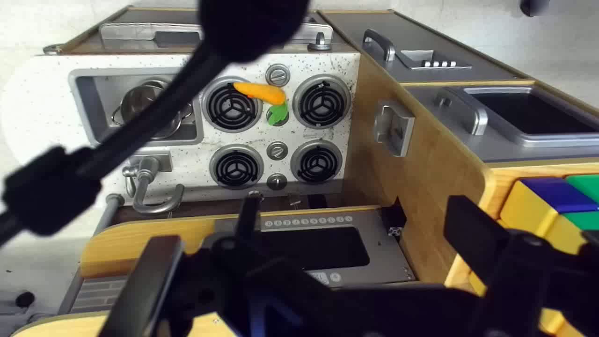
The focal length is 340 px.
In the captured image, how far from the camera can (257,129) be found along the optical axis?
798mm

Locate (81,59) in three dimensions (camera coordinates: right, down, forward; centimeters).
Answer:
(-40.0, -20.2, 63.2)

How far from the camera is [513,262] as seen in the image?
0.324 feet

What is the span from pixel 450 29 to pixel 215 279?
137.2cm

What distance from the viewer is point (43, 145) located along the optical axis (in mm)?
716

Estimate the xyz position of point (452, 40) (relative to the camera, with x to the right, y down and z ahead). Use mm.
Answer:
(379, -318, 851)

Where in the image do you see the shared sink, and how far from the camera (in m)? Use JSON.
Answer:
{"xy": [104, 91], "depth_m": 0.687}

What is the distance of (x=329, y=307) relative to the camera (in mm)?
77

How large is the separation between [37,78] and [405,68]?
2.288ft

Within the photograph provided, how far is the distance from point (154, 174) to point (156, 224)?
0.690ft

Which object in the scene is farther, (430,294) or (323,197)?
(323,197)

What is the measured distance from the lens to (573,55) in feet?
4.41

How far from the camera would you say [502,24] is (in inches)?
49.17

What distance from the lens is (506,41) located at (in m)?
1.28

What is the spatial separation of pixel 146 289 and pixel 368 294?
0.194 ft

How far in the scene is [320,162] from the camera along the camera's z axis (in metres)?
0.86

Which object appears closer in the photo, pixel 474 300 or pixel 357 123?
pixel 474 300
